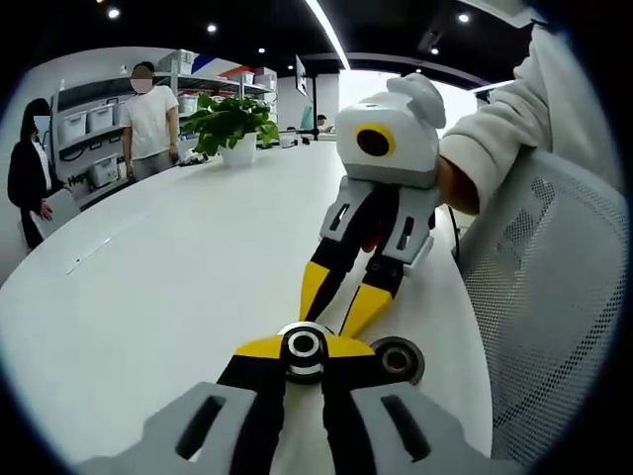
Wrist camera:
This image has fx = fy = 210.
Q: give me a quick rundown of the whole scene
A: Two grippers meet over a tabletop, with a round bearing-like part at the near one's tips and a similar dark ring lying beside it. A sleeved arm is holding the far gripper, next to a mesh-backed chair on the right. Behind are a potted plant, shelves with bins, two people standing at the left and someone further back.
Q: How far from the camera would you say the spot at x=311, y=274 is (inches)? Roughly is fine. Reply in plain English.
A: Judging by eye, the spot at x=311, y=274 is 6 inches from the camera.
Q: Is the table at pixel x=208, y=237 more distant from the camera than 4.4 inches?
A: yes
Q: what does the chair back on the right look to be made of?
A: Grey mesh, probably plastic or fabric.
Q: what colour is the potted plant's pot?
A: The pot is white.
